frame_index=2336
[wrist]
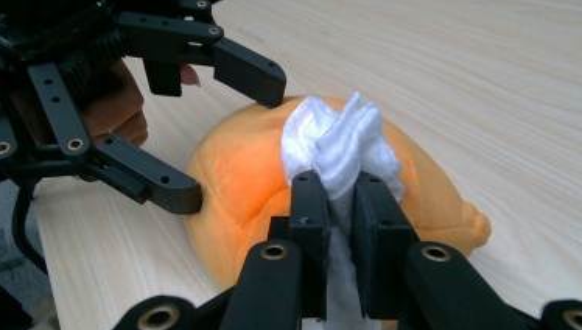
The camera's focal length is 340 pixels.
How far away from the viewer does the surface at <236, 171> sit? Estimated at 12.2cm.
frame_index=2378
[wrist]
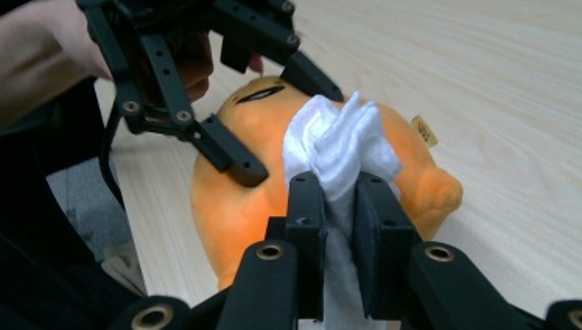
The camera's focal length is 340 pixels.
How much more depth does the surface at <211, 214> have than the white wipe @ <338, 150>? The gap is 4.1cm.
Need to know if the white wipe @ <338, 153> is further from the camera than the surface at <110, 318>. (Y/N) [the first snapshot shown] N.
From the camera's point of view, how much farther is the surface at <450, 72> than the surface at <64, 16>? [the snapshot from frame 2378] Around 7.4cm, I think.
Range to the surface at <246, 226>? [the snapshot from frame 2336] The camera is 11.0cm from the surface at <246, 226>.
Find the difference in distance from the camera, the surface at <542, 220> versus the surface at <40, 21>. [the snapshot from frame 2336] 4.3cm.
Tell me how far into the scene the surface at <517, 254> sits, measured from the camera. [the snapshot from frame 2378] Around 17.5cm.
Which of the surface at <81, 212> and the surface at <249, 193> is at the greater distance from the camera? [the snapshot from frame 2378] The surface at <81, 212> lies farther out.
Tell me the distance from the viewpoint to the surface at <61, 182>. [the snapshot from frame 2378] 159.2cm, roughly.
